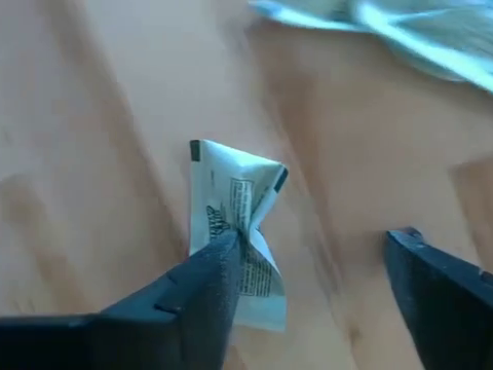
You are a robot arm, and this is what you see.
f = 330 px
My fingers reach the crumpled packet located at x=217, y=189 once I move 3 cm to the left, 2 cm up and 0 cm forward.
